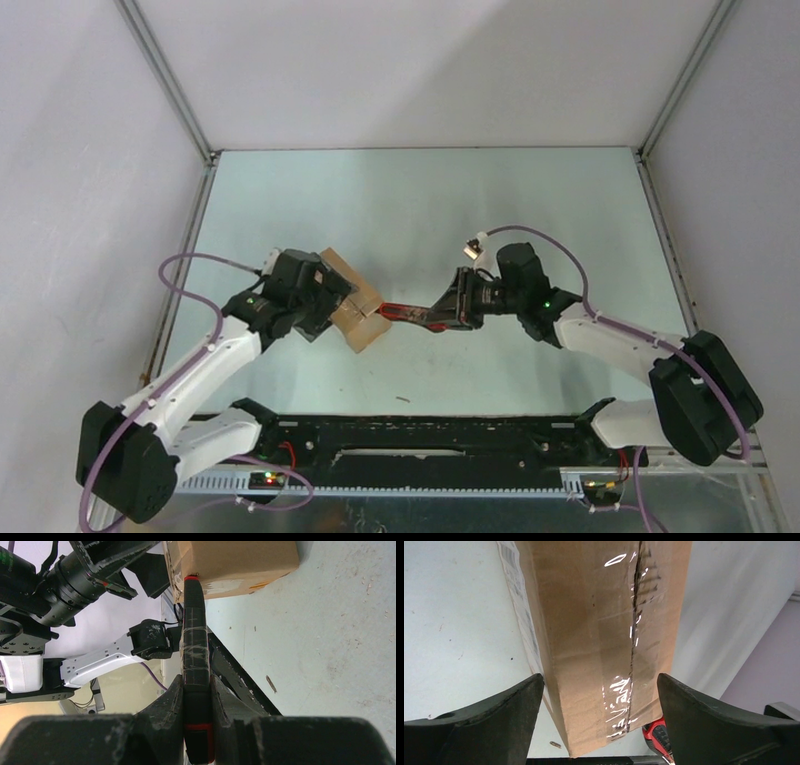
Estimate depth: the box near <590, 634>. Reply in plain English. 113mm.
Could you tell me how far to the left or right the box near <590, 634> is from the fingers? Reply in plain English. From here, 5mm left.
